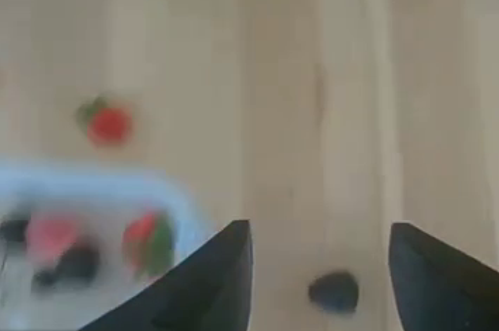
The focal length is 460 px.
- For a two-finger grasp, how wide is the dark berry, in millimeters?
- about 29 millimetres
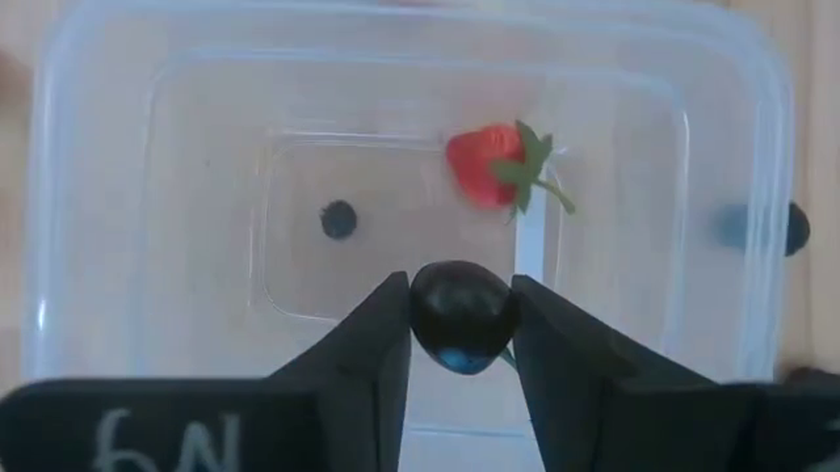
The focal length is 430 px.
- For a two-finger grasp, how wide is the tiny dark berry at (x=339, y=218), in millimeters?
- about 15 millimetres
